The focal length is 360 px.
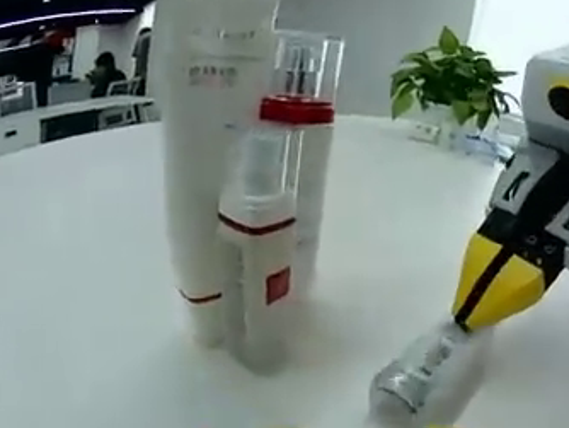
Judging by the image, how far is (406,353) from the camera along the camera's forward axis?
0.150 metres

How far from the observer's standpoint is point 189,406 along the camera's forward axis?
15.1 cm

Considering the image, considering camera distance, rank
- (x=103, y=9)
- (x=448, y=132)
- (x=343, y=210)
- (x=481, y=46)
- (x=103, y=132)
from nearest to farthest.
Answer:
(x=343, y=210) < (x=103, y=132) < (x=448, y=132) < (x=481, y=46) < (x=103, y=9)

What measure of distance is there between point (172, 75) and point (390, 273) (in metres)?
0.218

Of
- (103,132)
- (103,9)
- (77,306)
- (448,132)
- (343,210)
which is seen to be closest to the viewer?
(77,306)

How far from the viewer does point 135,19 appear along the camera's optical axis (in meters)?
4.953

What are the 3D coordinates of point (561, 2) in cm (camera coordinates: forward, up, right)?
(150.9, 148.4, 163.5)

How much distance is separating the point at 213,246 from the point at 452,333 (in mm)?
127

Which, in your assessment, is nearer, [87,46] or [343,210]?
[343,210]

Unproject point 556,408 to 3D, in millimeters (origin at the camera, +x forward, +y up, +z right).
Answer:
(137, -107, 150)

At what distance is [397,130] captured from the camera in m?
1.161

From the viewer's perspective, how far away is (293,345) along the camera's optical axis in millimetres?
196

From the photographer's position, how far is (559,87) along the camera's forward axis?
0.455 feet

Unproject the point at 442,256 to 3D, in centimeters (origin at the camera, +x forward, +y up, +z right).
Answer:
(30.8, -3.8, 14.5)

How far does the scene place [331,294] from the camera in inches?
9.68

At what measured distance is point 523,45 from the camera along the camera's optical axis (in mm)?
1793

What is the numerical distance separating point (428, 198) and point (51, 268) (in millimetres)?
457

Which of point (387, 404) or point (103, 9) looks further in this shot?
point (103, 9)

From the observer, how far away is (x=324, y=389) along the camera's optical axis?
0.540 feet

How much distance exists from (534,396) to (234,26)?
0.813 feet

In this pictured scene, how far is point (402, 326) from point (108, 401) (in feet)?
0.596

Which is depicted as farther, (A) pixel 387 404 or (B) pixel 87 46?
(B) pixel 87 46

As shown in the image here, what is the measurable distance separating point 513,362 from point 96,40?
20.825ft
